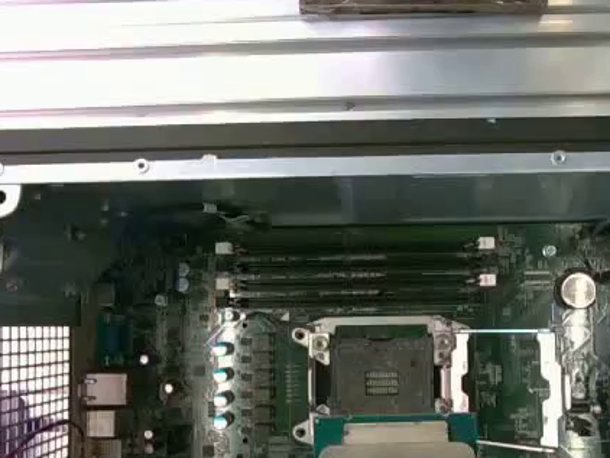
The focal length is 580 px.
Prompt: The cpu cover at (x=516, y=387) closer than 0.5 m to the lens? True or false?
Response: true

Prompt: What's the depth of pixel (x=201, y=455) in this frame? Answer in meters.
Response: 0.326

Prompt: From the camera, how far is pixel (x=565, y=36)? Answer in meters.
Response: 0.363

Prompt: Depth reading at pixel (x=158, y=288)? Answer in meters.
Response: 0.346

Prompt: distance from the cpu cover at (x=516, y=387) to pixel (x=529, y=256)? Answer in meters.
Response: 0.076

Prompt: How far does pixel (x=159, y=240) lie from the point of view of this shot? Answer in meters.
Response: 0.349

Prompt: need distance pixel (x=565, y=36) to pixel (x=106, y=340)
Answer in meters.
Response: 0.338

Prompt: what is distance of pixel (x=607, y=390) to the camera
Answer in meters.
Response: 0.305

